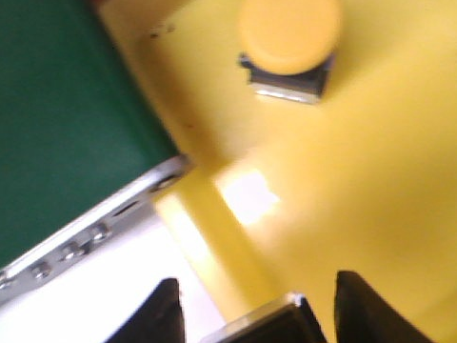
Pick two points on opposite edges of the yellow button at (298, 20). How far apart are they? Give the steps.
True size ≈ 3.3 cm
Edges: (239, 20), (341, 20)
Size in pixels = 341 − 239 = 102 px
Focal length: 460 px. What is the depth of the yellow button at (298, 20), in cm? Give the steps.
Distance = focal length × true size ÷ size in pixels = 460 × 3.3 ÷ 102 = 14.9 cm
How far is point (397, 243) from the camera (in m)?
0.223
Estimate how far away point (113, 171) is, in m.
0.173
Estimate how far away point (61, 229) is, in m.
0.173
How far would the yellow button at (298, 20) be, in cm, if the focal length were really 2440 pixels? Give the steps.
Distance = focal length × true size ÷ size in pixels = 2440 × 3.3 ÷ 102 = 78.9 cm
